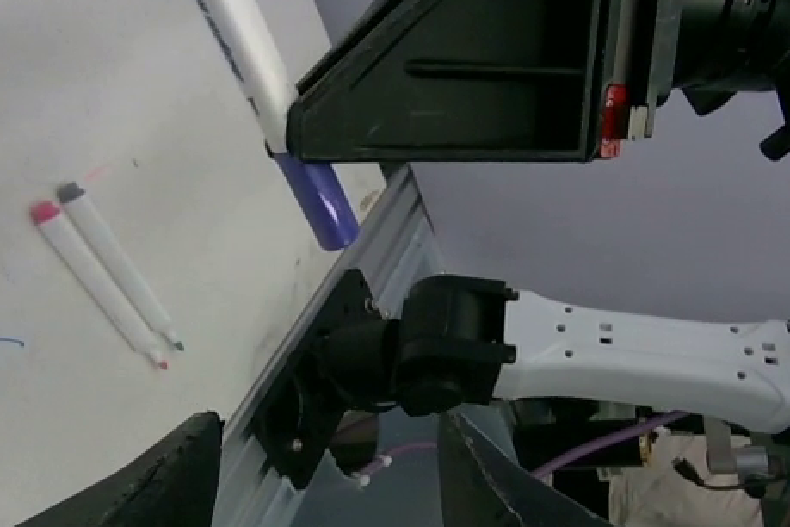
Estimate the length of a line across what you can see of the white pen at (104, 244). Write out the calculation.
True size ≈ 10.4 cm
Endpoints: (64, 184), (170, 343)
Apparent size = √((170 - 64)² + (343 - 184)²) = 191 px
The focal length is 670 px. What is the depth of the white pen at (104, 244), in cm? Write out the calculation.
Depth = focal length · true size / apparent size = 670 · 10.4 / 191 = 36.5 cm
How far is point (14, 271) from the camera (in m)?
0.310
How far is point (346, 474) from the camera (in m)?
0.534
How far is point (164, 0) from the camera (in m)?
0.426
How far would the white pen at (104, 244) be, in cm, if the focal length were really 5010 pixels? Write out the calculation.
Depth = focal length · true size / apparent size = 5010 · 10.4 / 191 = 272.8 cm
